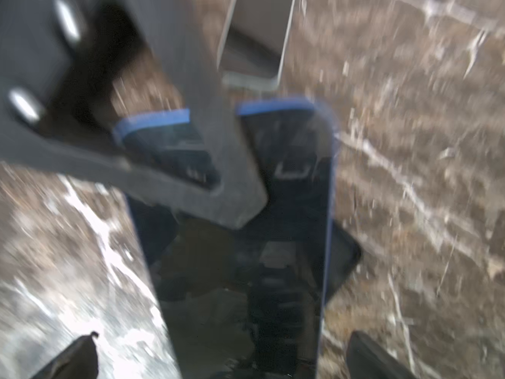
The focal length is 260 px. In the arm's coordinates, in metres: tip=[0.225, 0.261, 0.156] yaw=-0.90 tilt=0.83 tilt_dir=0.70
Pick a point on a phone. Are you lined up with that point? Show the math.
Phone: pixel (261, 8)
Spot straight below the gripper: (220, 342)
Gap right in the image: about 0.049 m
Gap up in the image: about 0.332 m
Image right, in the arm's axes = (cos(yaw), sin(yaw)) = (cos(-0.90), sin(-0.90)) = (0.622, -0.783)
Image up, in the arm's axes = (-sin(yaw), cos(yaw)) = (0.783, 0.622)
Move = gap right * image right + gap up * image up = 0.049 * (0.622, -0.783) + 0.332 * (0.783, 0.622) = (0.290, 0.168) m
Goal = tip + move = (0.225, 0.261) + (0.290, 0.168) = (0.515, 0.429) m
Distance to move = sqrt(0.290^2 + 0.168^2) = 0.335 m
Lined up (within 0.02 m)? 0.335 >= 0.02, so no
